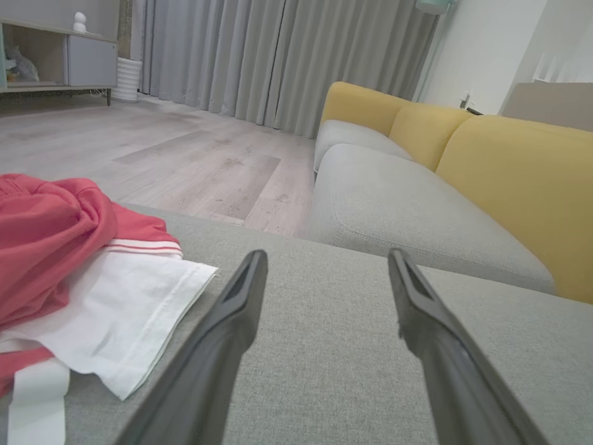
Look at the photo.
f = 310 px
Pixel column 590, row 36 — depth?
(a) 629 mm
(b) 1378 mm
(b) 1378 mm
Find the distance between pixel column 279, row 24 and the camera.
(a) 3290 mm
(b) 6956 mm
(a) 3290 mm
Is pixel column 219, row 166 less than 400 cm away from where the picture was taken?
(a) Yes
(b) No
(a) Yes
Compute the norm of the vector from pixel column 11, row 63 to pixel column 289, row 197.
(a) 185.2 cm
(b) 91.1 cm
(a) 185.2 cm
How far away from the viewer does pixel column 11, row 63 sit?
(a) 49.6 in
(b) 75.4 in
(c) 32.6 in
(b) 75.4 in
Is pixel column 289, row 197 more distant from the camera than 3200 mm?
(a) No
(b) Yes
(a) No
